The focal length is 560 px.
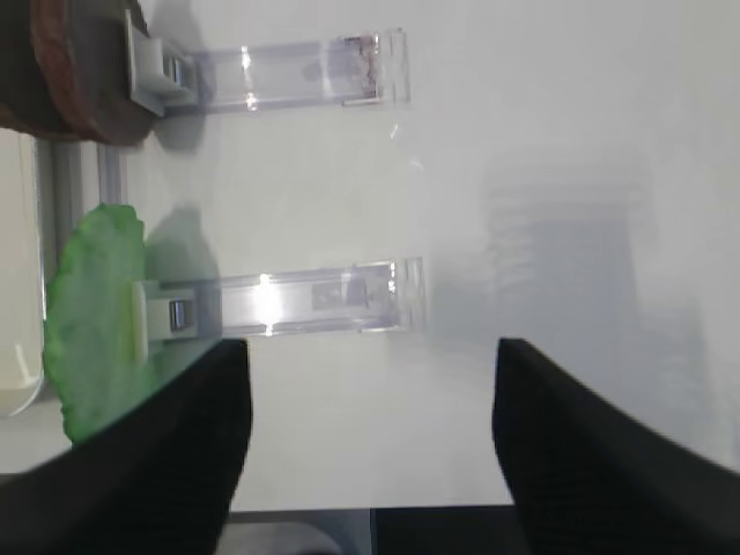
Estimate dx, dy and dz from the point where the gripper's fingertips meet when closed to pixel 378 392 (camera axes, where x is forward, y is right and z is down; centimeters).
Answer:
(19.3, 0.3, 4.9)

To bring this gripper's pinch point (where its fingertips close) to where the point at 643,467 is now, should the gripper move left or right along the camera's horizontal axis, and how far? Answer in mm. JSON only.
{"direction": "right", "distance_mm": 34}

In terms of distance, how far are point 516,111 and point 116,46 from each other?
0.20m

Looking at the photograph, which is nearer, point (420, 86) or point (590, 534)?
point (590, 534)

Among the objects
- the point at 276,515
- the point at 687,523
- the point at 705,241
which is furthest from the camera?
the point at 276,515

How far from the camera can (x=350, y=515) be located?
322 mm

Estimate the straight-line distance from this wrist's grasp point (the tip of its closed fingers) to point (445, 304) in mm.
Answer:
195

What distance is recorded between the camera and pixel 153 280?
1.063 feet

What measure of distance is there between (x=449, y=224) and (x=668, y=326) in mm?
129

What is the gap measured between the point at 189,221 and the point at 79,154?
0.07 meters

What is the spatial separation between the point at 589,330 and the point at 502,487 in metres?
0.10

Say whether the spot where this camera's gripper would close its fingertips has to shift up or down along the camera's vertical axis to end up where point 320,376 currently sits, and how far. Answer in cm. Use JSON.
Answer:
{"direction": "down", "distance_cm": 4.1}

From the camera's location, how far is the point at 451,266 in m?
0.31

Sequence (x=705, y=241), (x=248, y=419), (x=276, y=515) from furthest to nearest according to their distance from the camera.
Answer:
(x=276, y=515) → (x=705, y=241) → (x=248, y=419)

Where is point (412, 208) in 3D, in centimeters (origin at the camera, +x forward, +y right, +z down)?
(31.3, 2.2, -2.8)

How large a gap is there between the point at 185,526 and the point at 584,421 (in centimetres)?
6.1

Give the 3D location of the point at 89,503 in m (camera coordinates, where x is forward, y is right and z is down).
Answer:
(0.061, -0.031, 0.026)

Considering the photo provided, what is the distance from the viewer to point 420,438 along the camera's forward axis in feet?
1.03

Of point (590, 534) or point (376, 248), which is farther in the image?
point (376, 248)

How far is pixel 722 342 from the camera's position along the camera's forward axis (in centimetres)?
30.5

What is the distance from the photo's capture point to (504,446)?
11.3 cm

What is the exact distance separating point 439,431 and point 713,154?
8.26 inches

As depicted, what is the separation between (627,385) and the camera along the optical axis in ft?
1.01

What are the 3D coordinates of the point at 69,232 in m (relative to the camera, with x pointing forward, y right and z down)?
(0.324, -0.173, -0.015)

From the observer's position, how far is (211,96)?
0.32m

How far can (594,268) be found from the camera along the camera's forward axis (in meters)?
0.31

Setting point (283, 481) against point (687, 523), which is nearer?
point (687, 523)
